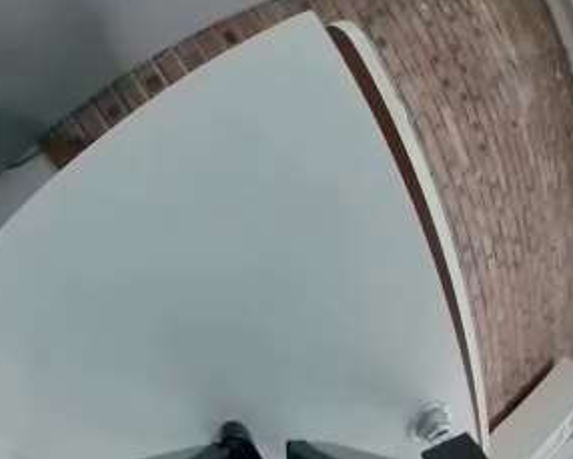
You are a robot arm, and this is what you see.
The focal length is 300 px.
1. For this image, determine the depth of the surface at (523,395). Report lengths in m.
1.410 m
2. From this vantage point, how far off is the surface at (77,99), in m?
0.570 m
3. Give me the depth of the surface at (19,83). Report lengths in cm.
36.6 cm
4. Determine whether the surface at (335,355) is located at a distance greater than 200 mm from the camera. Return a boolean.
false
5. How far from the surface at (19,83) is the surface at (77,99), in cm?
21.4 cm
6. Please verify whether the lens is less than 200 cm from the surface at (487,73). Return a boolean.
true
